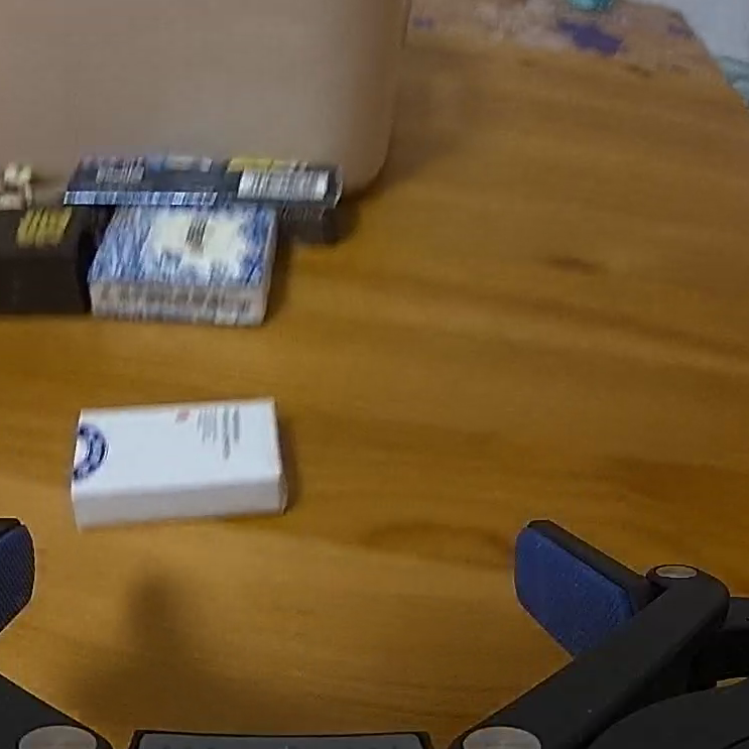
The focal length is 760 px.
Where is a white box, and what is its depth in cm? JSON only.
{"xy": [151, 462], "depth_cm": 21.0}
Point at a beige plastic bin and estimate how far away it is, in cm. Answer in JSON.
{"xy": [45, 29], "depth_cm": 26.7}
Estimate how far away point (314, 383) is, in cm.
25.2
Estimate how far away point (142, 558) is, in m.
0.204
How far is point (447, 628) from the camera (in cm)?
18.7
